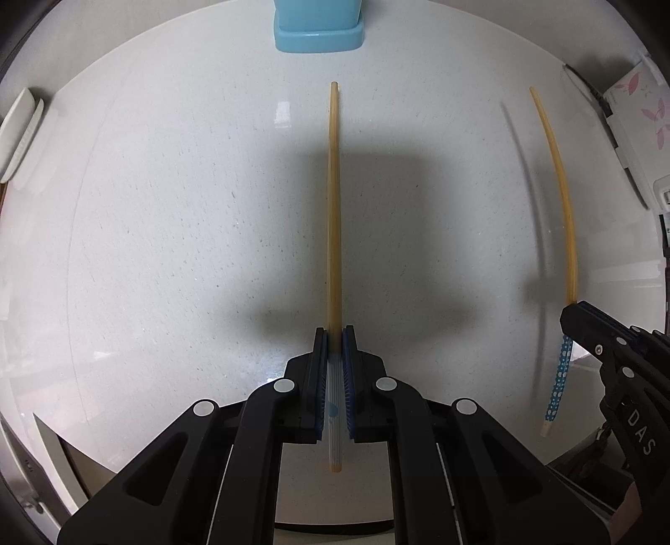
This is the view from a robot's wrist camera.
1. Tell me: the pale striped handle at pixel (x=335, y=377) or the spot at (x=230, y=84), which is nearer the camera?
The nearer one is the pale striped handle at pixel (x=335, y=377).
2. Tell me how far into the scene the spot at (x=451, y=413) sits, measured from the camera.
6.2 centimetres or so.
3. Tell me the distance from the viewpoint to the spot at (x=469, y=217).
Estimated at 14.7 centimetres.
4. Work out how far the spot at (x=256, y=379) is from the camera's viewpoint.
13.5 centimetres from the camera.
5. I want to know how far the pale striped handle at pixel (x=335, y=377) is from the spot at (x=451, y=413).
roughly 7.5 centimetres
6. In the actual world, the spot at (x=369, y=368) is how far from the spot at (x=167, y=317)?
Roughly 12.5 centimetres.
